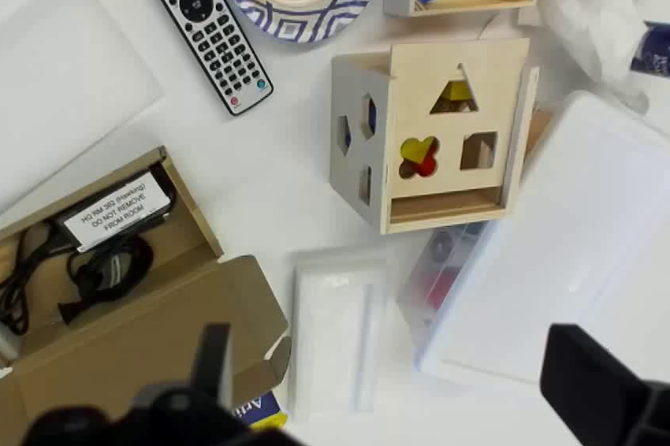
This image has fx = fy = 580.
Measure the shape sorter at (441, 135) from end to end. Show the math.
True size ≈ 19.3 cm
Opposite edges: (330, 143), (528, 130)
Apparent size = √((528 - 330)² + (143 - 130)²) = 198 px
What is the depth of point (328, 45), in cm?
58.0
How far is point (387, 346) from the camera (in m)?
0.786
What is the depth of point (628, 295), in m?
0.874
